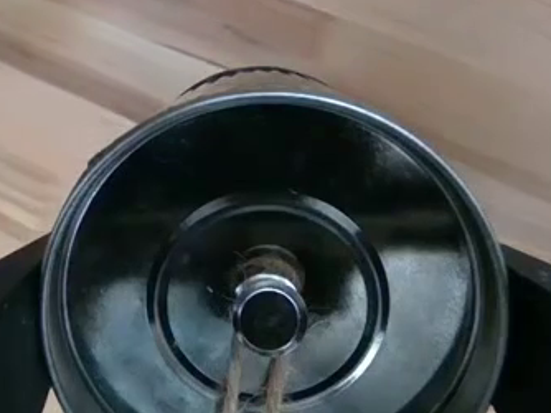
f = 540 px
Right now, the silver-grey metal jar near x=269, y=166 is 3.0 cm from the gripper tips.
